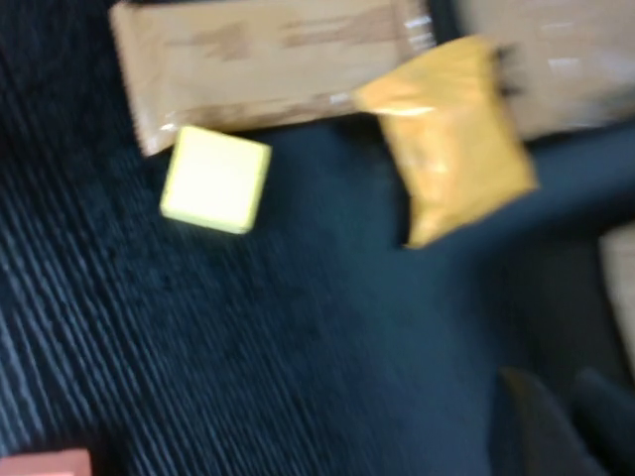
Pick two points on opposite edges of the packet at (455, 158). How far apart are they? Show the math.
Physical span ≈ 8.2 cm
Opposite edges: (420, 55), (476, 219)
Span in the image = √((476 − 420)² + (219 − 55)²) = 173 px
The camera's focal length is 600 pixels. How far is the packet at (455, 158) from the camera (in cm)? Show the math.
Distance = focal length × physical span ÷ span in the image = 600 × 8.2 ÷ 173 = 28.4 cm
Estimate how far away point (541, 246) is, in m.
0.314
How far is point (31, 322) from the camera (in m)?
0.257
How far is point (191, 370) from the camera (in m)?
0.272
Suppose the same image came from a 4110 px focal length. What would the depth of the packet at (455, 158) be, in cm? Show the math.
Distance = focal length × physical span ÷ span in the image = 4110 × 8.2 ÷ 173 = 194.8 cm
